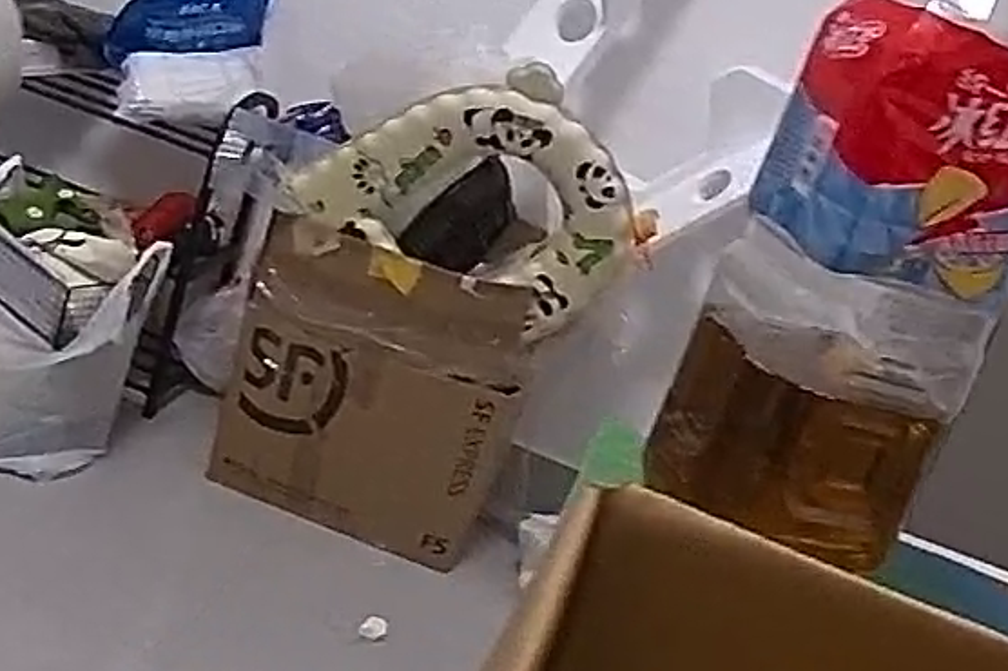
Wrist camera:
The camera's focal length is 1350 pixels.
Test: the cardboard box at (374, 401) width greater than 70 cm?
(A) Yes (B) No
B
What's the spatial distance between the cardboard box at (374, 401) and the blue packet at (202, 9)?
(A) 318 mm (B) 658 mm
B
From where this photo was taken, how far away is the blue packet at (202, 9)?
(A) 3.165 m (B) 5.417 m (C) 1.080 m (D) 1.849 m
D
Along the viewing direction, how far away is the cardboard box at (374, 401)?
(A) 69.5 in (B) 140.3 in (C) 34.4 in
A
